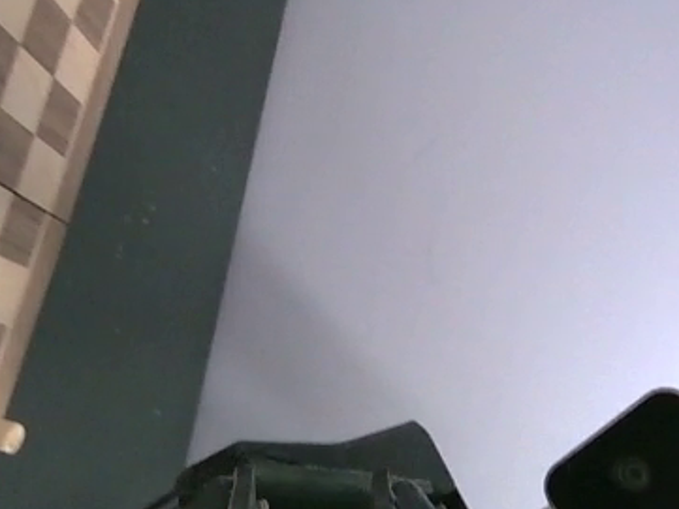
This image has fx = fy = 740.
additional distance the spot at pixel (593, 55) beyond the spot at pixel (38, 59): 17.7 inches
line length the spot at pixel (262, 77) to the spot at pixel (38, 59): 16.9 inches
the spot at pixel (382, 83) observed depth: 31.8 inches
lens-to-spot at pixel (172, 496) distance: 28.3 inches
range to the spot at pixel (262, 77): 29.3 inches
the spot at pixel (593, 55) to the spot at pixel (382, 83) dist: 8.7 inches
